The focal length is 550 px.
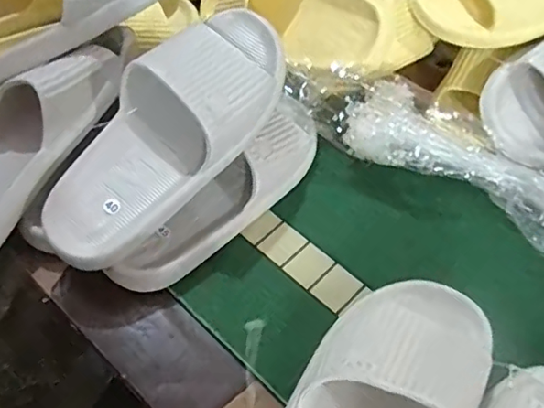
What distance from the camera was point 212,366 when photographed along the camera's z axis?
42.0 centimetres

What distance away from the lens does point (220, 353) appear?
1.396ft

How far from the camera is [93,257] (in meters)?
0.415

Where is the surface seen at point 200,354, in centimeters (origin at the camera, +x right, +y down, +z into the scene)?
(-5.8, 11.9, 42.6)

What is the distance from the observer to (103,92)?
48.3 cm

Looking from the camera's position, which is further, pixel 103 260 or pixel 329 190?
pixel 329 190

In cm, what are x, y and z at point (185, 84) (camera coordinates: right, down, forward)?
(-6.9, -9.2, 42.7)

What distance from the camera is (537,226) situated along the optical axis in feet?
1.702

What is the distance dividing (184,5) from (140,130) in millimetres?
302

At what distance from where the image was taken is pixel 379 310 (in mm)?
420

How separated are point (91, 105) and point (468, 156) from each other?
1.115 feet

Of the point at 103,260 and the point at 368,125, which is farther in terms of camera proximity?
the point at 368,125

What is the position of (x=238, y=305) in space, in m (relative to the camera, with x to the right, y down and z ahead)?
(-0.030, 0.084, 0.452)

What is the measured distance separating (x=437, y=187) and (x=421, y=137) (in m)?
0.063

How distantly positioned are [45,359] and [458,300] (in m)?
0.518

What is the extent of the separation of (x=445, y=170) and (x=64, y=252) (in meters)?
0.345

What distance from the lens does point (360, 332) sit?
40.1 centimetres

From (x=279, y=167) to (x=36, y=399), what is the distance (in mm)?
469

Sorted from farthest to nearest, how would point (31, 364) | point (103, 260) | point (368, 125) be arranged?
point (31, 364) > point (368, 125) > point (103, 260)

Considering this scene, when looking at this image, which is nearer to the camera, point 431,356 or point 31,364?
point 431,356

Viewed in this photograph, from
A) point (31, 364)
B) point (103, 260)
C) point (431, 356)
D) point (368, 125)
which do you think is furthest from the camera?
point (31, 364)

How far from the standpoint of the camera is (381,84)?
530 mm

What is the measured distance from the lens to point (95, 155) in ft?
1.418
